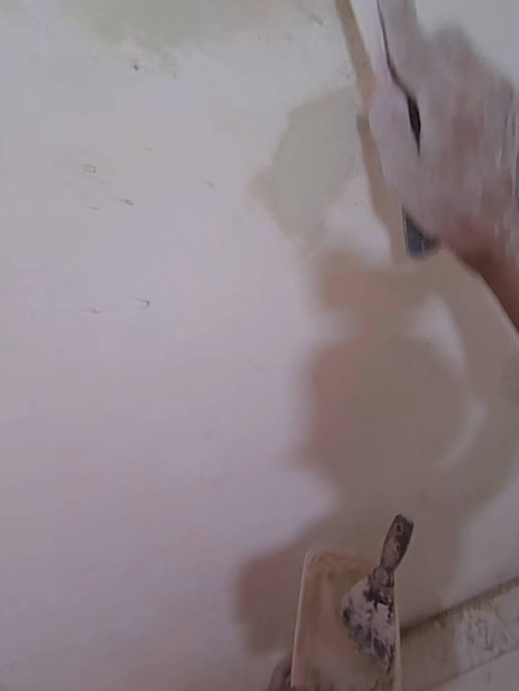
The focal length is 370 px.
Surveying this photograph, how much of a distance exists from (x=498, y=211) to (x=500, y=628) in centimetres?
160.4

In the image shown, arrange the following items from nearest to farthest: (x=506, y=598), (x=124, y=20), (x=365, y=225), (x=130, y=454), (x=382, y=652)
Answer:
1. (x=124, y=20)
2. (x=365, y=225)
3. (x=382, y=652)
4. (x=130, y=454)
5. (x=506, y=598)

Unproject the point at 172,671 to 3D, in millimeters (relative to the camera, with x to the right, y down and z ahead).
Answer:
(-256, 959, 1086)

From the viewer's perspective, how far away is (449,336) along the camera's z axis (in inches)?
18.93

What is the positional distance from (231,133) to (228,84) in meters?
0.029

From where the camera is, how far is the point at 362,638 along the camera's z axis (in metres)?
0.556

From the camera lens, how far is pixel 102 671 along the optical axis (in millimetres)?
1017

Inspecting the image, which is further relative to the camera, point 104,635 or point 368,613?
point 104,635

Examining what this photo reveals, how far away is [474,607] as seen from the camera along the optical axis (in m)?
1.368

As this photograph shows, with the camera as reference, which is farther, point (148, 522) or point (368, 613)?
point (148, 522)

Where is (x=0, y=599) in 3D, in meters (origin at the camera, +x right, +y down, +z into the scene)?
(-0.629, 0.619, 0.899)

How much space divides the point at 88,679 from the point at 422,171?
143.5 cm

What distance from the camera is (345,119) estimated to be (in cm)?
28.4

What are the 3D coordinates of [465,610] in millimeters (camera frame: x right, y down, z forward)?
(733, 944, 1314)

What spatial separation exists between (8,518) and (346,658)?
0.832m

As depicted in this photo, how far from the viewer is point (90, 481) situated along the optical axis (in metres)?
1.043

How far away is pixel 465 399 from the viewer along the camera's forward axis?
23.45 inches

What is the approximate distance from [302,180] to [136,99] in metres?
0.134

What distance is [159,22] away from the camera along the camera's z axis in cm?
22.5

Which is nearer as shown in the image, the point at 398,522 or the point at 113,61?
the point at 113,61

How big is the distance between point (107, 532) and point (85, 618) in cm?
24.4

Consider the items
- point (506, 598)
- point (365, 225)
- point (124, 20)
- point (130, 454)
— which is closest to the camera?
point (124, 20)

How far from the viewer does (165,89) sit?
0.245 m
